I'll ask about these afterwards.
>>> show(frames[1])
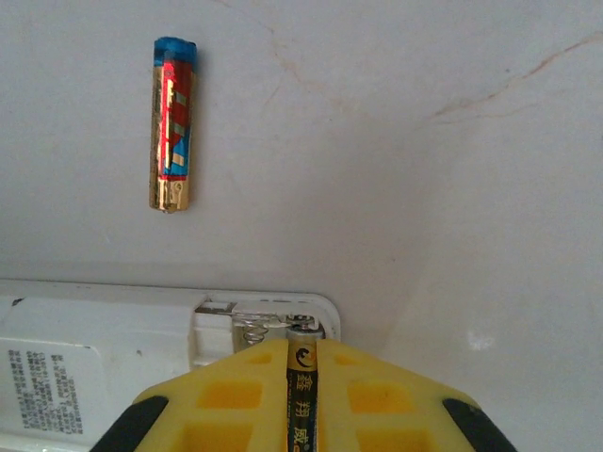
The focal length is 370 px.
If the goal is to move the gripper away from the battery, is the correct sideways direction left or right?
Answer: right
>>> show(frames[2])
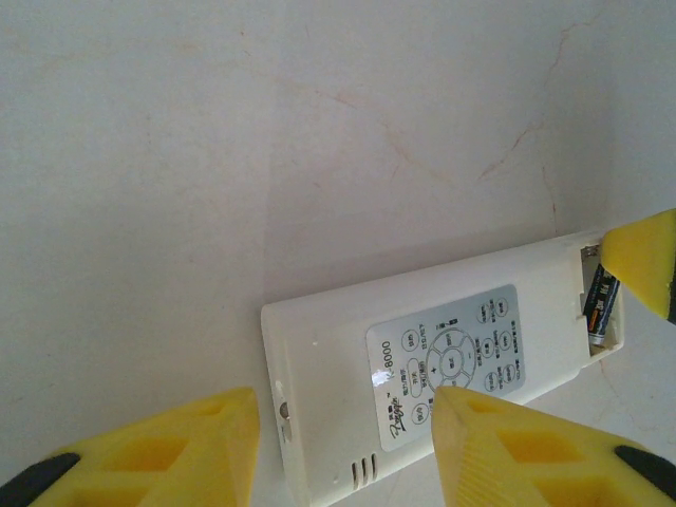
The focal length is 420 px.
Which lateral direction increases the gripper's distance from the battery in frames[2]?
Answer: left
